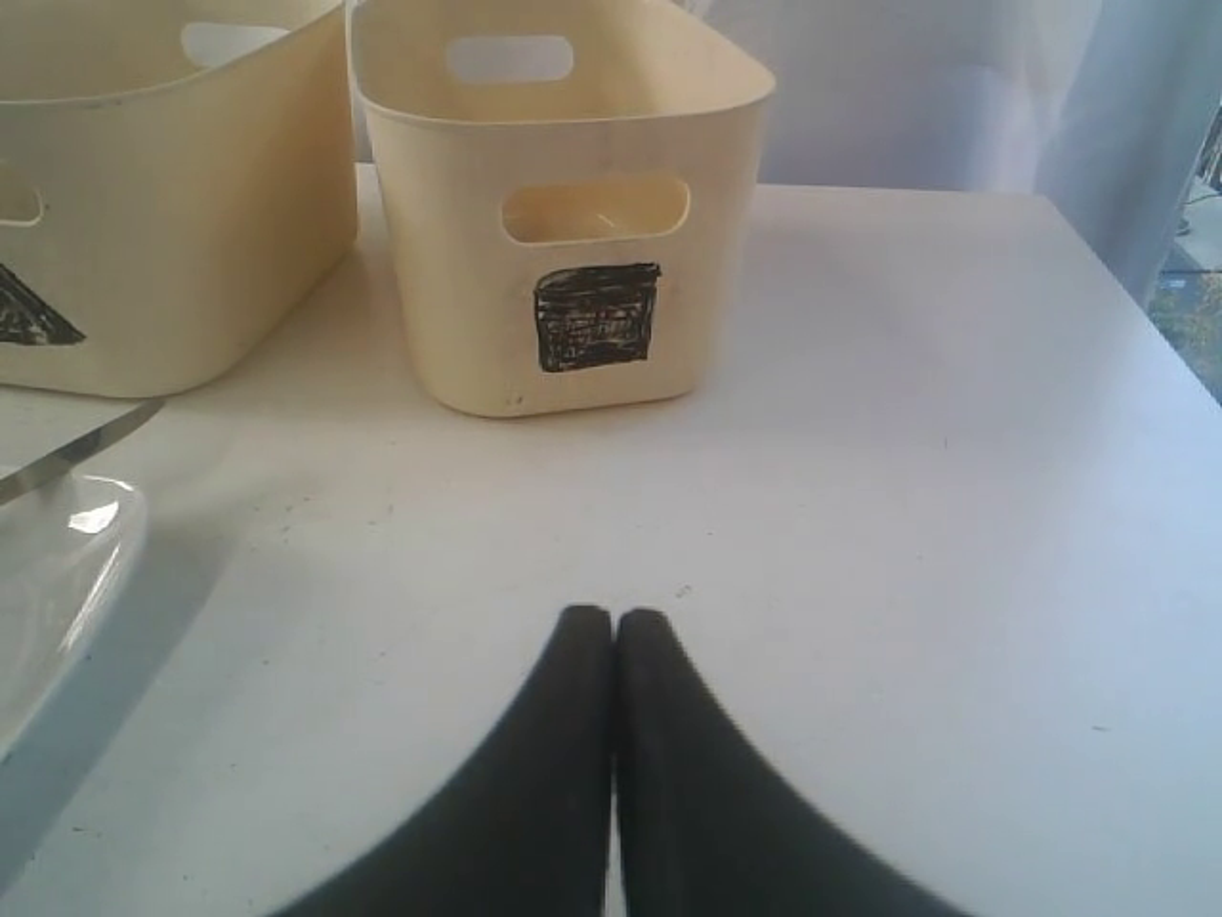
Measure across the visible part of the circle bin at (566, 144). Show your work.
Actual span ~ 14.6 cm
Opposite edges: (386, 208), (745, 208)
Span in pixels = 745 - 386 = 359 px
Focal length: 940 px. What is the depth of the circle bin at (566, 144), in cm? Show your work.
Distance from the camera = focal length * actual span / span in pixels = 940 * 14.6 / 359 = 38.2 cm
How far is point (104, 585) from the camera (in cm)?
33.5
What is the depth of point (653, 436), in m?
0.413
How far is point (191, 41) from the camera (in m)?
0.553
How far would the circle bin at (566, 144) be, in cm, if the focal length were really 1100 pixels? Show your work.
Distance from the camera = focal length * actual span / span in pixels = 1100 * 14.6 / 359 = 44.7 cm
